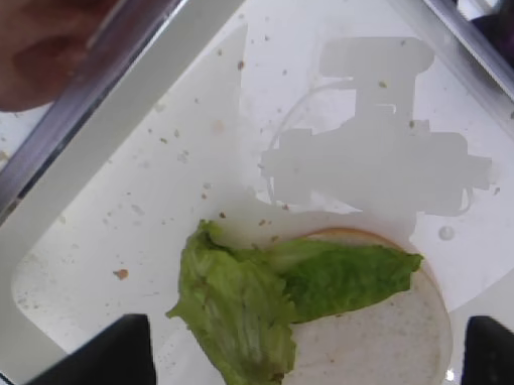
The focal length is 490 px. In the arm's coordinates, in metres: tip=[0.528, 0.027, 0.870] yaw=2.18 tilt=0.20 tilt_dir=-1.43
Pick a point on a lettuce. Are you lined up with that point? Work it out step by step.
Lettuce: pixel (242, 297)
Where the gripper would land: (340, 251)
Error right in the image: about -0.032 m
Error up in the image: about -0.012 m
Image right, in the arm's axes = (cos(yaw), sin(yaw)) = (cos(2.18), sin(2.18)) = (-0.572, 0.820)
Image up, in the arm's axes = (-sin(yaw), cos(yaw)) = (-0.820, -0.572)
Move = error right * image right + error up * image up = -0.032 * (-0.572, 0.820) + (-0.012) * (-0.820, -0.572) = (0.028, -0.019) m
New position = tip + move = (0.528, 0.027) + (0.028, -0.019) = (0.556, 0.008) m
Distance to move = sqrt(0.028^2 + (-0.019)^2) = 0.034 m
Lined up (within 0.02 m)? 0.034 >= 0.02, so no
